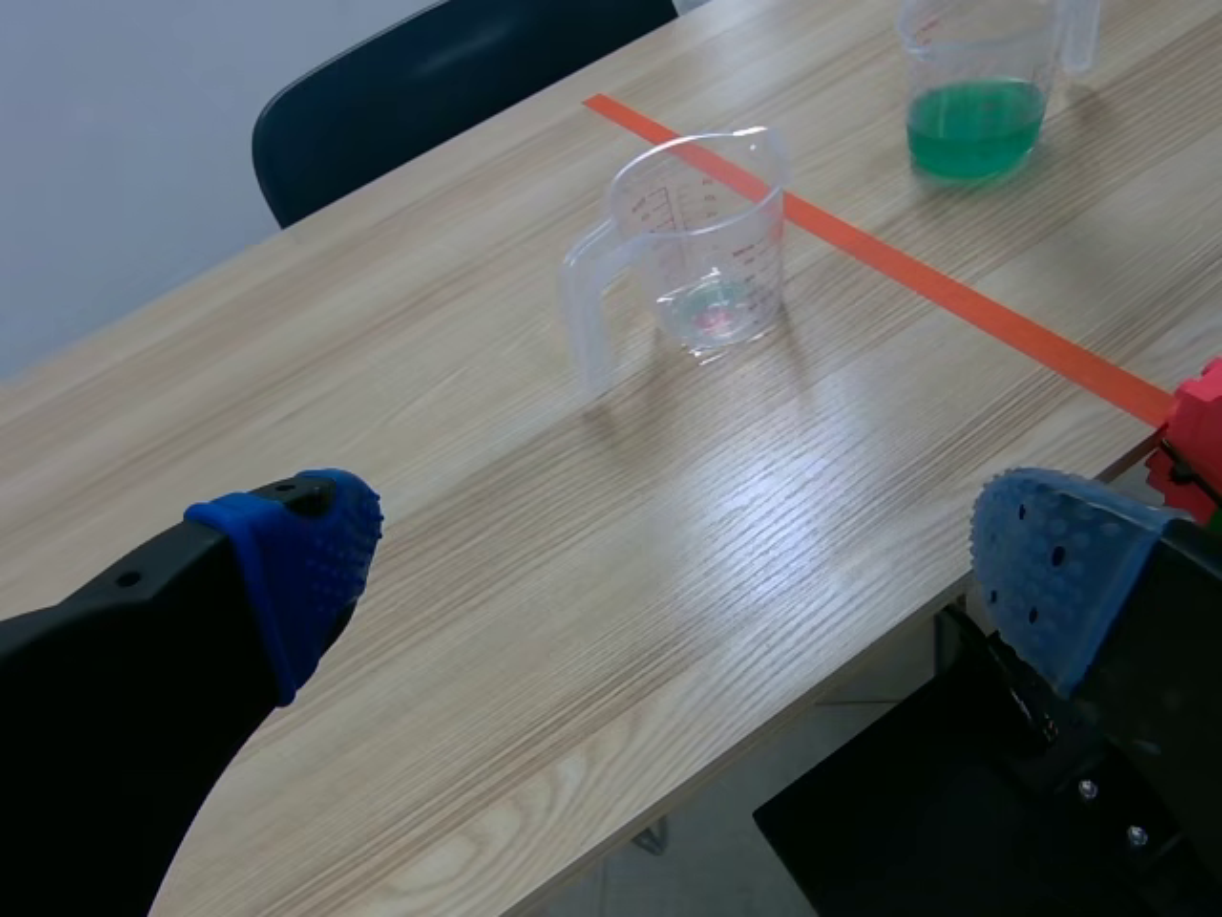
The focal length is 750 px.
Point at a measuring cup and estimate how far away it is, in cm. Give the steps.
Pixel: (701, 243)
Edge pixels: (562, 295), (782, 213)
Span in the image = √((782 - 562)² + (295 - 213)²) = 235 px
Actual span ≈ 11.5 cm
Distance = focal length × actual span / span in the image = 750 × 11.5 / 235 = 36.7 cm
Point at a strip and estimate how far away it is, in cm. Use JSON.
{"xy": [1072, 362], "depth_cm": 35.3}
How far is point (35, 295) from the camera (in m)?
0.717
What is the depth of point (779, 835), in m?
0.475
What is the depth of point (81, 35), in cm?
78.2
